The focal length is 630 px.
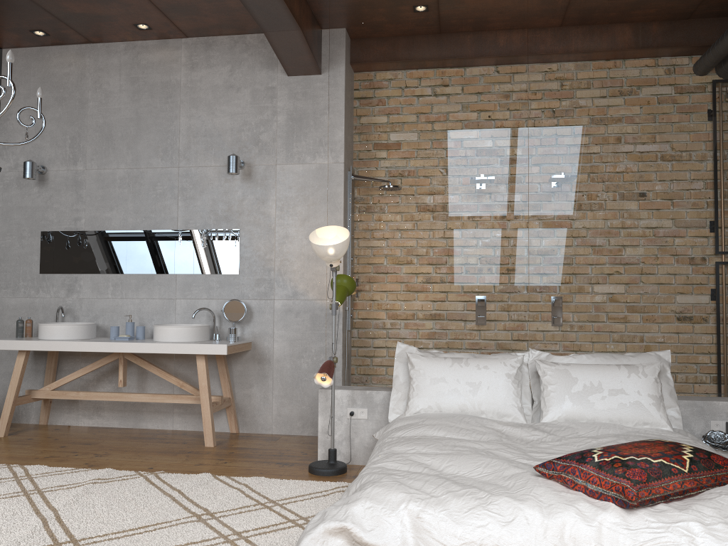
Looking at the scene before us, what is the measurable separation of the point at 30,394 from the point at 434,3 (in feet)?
14.6

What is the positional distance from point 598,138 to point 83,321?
4414mm

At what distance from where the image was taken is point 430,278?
4.40 meters

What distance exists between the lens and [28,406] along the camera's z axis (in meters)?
5.53

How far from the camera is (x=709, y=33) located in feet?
13.8

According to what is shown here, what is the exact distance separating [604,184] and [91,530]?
3.65 m

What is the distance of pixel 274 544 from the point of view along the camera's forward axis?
9.16ft

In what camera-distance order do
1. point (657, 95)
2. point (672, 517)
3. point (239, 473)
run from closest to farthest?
1. point (672, 517)
2. point (239, 473)
3. point (657, 95)

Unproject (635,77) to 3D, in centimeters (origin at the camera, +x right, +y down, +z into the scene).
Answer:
(183, -132, 425)

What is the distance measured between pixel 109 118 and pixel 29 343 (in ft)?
6.70

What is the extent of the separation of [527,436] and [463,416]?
0.39 m

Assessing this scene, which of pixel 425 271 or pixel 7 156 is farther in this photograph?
pixel 7 156

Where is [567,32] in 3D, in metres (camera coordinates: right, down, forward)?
(1.40, -1.66, 4.34)

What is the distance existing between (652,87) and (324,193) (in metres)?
2.53

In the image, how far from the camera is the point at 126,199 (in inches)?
216

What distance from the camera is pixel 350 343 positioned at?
4.47 meters

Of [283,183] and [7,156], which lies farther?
[7,156]

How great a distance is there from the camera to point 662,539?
6.60 feet

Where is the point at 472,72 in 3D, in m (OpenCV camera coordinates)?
(0.76, -1.41, 4.43)

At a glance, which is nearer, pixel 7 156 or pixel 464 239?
pixel 464 239

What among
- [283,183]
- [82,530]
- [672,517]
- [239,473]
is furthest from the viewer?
[283,183]

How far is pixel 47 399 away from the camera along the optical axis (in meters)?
5.45

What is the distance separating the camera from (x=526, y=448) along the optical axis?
3145 mm
